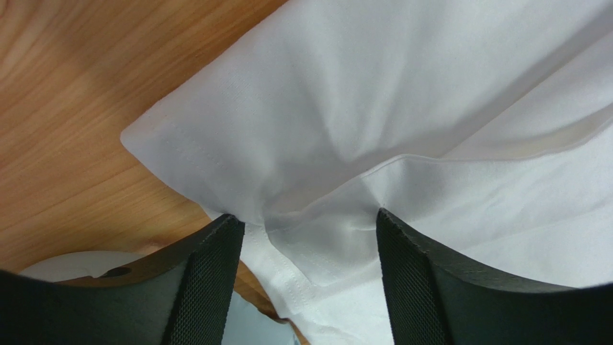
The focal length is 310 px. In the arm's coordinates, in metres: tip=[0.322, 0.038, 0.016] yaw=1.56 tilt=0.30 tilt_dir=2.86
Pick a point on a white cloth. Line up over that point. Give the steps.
White cloth: at (422, 108)
Going straight down, the gripper lands at: (309, 215)
Error right in the picture ≈ 0.046 m
Error up in the picture ≈ 0.051 m
Picture right, in the arm's axes = (cos(yaw), sin(yaw)) = (cos(1.56), sin(1.56)) = (0.011, 1.000)
Picture up, in the arm's axes = (-sin(yaw), cos(yaw)) = (-1.000, 0.011)
Move = error right · picture right + error up · picture up = 0.046 · (0.011, 1.000) + 0.051 · (-1.000, 0.011) = (-0.050, 0.047) m
Target = tip + move = (0.322, 0.038) + (-0.050, 0.047) = (0.272, 0.085) m
Length of the move = √((-0.050)² + 0.047²) = 0.069 m
Already lined up (within 0.02 m)? 0.069 ≥ 0.02, so no
